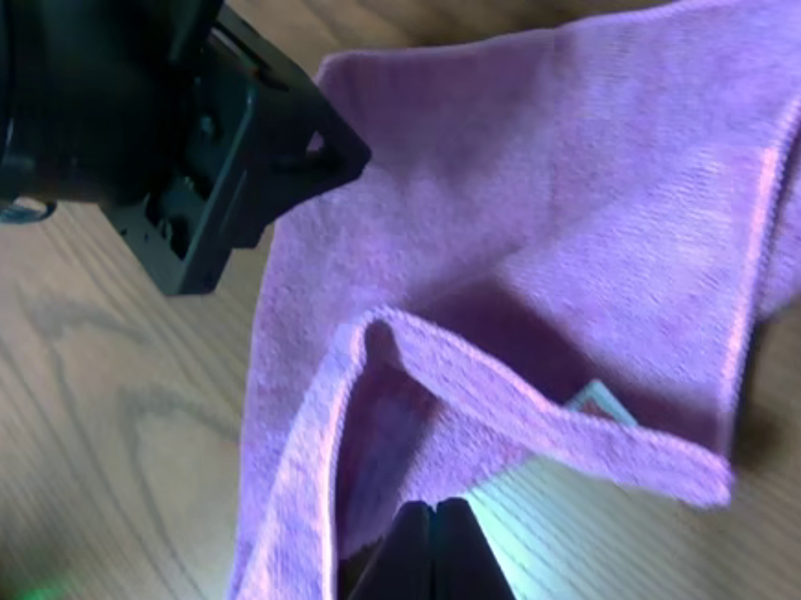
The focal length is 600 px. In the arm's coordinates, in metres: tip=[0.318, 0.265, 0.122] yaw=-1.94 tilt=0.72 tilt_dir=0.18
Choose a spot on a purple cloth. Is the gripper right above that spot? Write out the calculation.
Purple cloth: pixel (647, 164)
Where the gripper would land: (586, 482)
Error right in the image ≈ 0.027 m
Error up in the image ≈ 0.115 m
Image right, in the arm's axes = (cos(yaw), sin(yaw)) = (cos(-1.94), sin(-1.94)) = (-0.361, -0.933)
Image up, in the arm's axes = (-sin(yaw), cos(yaw)) = (0.933, -0.361)
Move = error right · image right + error up · image up = 0.027 · (-0.361, -0.933) + 0.115 · (0.933, -0.361) = (0.098, -0.067) m
Target = tip + move = (0.318, 0.265) + (0.098, -0.067) = (0.416, 0.198) m
Length of the move = √(0.098² + (-0.067)²) = 0.119 m
Lined up (within 0.02 m)? 0.119 ≥ 0.02, so no
